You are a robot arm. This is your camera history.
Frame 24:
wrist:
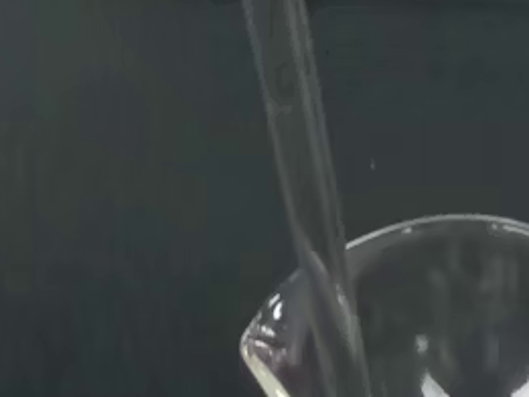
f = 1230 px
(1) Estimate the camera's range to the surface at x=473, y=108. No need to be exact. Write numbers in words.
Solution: Forty-three centimetres
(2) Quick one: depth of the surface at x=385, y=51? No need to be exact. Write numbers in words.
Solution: Forty-six centimetres
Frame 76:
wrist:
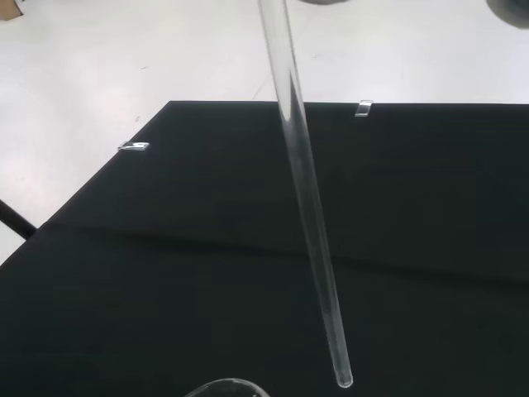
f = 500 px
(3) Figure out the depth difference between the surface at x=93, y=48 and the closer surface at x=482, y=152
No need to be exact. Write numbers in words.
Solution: Two hundred ninety-three centimetres
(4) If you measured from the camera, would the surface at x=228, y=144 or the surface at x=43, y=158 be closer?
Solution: The surface at x=228, y=144
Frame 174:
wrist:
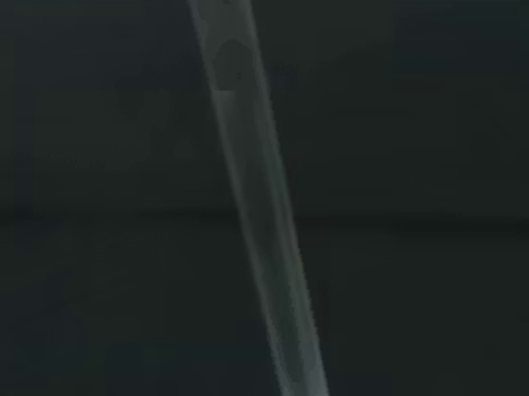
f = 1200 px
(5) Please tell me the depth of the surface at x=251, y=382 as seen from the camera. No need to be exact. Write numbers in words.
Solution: Forty-four centimetres
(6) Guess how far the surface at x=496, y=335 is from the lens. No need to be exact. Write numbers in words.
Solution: Forty-four centimetres
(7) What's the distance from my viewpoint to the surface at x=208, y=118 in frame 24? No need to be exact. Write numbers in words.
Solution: Forty-five centimetres
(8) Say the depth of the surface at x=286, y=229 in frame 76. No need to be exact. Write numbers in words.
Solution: Fifty-seven centimetres
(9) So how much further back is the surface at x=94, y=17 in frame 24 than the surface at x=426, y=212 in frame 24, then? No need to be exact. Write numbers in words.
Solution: Twelve centimetres
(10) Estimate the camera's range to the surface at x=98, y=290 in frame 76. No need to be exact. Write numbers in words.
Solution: Fifty-four centimetres
